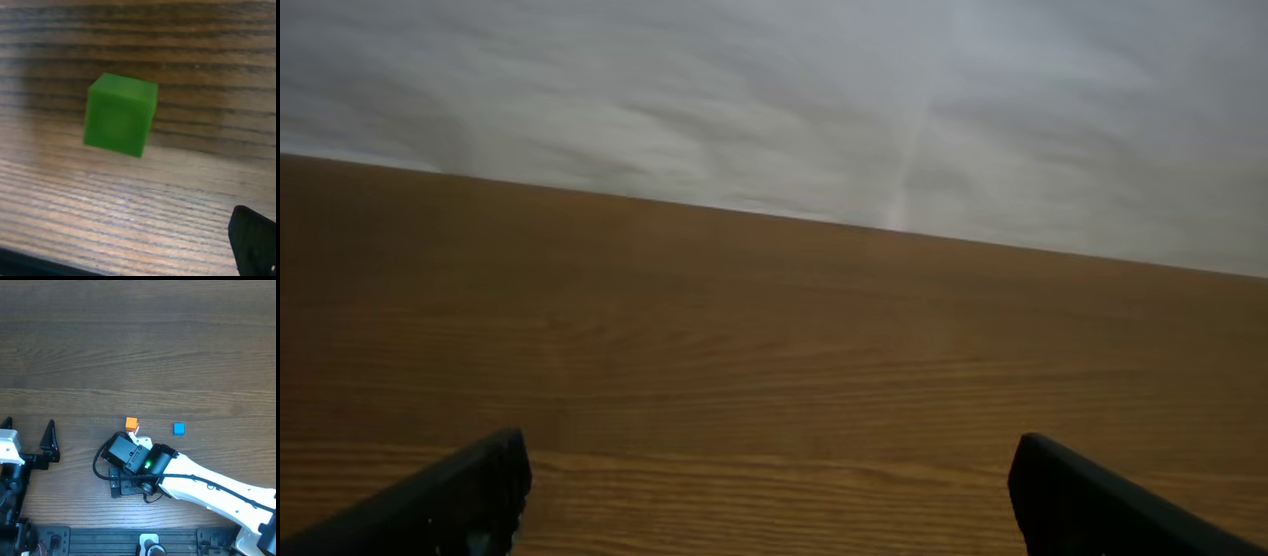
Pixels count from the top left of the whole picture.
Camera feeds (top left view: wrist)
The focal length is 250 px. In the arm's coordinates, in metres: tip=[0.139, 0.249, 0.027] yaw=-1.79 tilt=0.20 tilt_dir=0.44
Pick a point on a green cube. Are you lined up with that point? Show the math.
Green cube: pixel (121, 115)
Going straight down, the gripper lands at: (128, 159)
Error right in the image ≈ 0.001 m
Error up in the image ≈ 0.035 m
Image right, in the arm's axes = (cos(yaw), sin(yaw)) = (cos(-1.79), sin(-1.79)) = (-0.217, -0.976)
Image up, in the arm's axes = (-sin(yaw), cos(yaw)) = (0.976, -0.217)
Move = error right × image right + error up × image up = 0.001 × (-0.217, -0.976) + 0.035 × (0.976, -0.217) = (0.034, -0.009) m
Goal = tip + move = (0.139, 0.249) + (0.034, -0.009) = (0.173, 0.240) m
Length of the move = √(0.034² + (-0.009)²) = 0.035 m
Lined up (within 0.02 m)? 0.035 ≥ 0.02, so no
